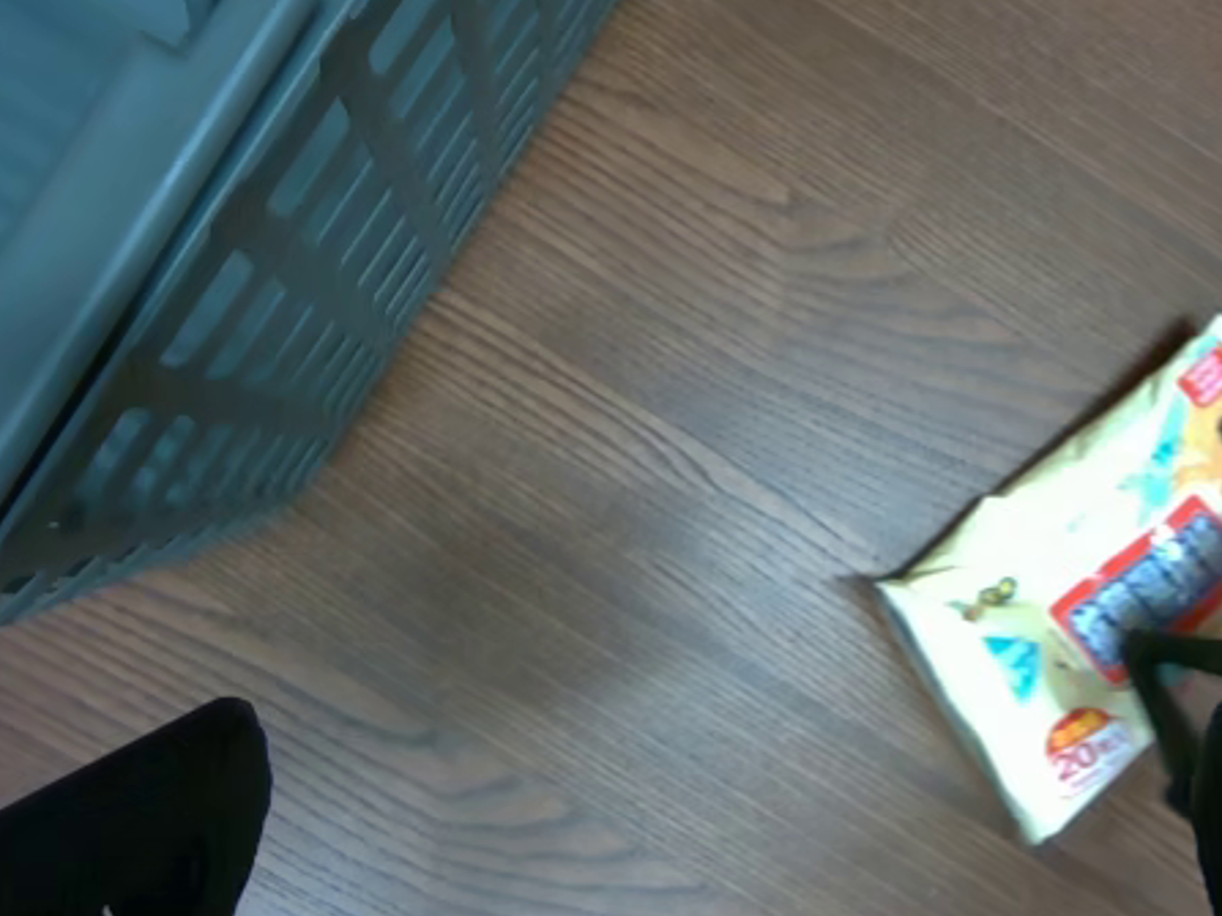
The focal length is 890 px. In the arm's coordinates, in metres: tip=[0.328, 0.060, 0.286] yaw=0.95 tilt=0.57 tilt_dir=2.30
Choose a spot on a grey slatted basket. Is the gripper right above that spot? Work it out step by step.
Grey slatted basket: pixel (127, 406)
Going straight down, the gripper lands at: (615, 583)
Gap right in the image ~ -0.096 m
Gap up in the image ~ 0.045 m
Image right, in the arm's axes = (cos(yaw), sin(yaw)) = (cos(0.95), sin(0.95)) = (0.582, 0.813)
Image up, in the arm's axes = (-sin(yaw), cos(yaw)) = (-0.813, 0.582)
Move = gap right * image right + gap up * image up = -0.096 * (0.582, 0.813) + 0.045 * (-0.813, 0.582) = (-0.092, -0.052) m
New position = tip + move = (0.328, 0.060) + (-0.092, -0.052) = (0.236, 0.008) m
Distance to move = sqrt((-0.092)**2 + (-0.052)**2) = 0.106 m
Lined up (within 0.02 m)? 0.106 >= 0.02, so no
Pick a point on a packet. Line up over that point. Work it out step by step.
Packet: pixel (1165, 529)
Going straight down, the gripper lands at: (615, 583)
Gap right in the image ~ 0.240 m
Gap up in the image ~ 0.025 m
Image right, in the arm's axes = (cos(yaw), sin(yaw)) = (cos(0.95), sin(0.95)) = (0.582, 0.813)
Image up, in the arm's axes = (-sin(yaw), cos(yaw)) = (-0.813, 0.582)
Move = gap right * image right + gap up * image up = 0.240 * (0.582, 0.813) + 0.025 * (-0.813, 0.582) = (0.119, 0.210) m
New position = tip + move = (0.328, 0.060) + (0.119, 0.210) = (0.447, 0.270) m
Distance to move = sqrt(0.119**2 + 0.210**2) = 0.241 m
Lined up before moving (within 0.02 m)? 0.241 >= 0.02, so no
